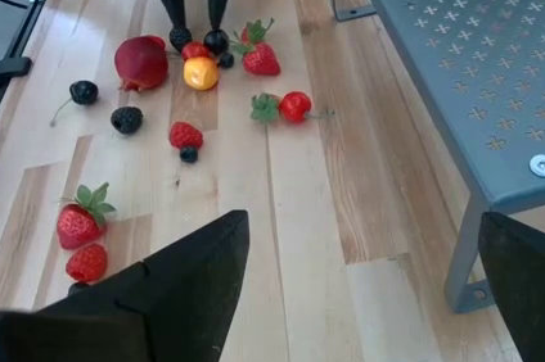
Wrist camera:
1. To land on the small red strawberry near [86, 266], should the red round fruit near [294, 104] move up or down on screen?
Down.
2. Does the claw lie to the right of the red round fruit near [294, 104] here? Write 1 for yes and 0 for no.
1
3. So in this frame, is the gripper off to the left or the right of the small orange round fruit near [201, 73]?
Right.
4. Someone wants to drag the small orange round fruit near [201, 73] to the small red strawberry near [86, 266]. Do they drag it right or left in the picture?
Left.
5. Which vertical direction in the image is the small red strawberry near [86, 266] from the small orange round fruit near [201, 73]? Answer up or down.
Down.
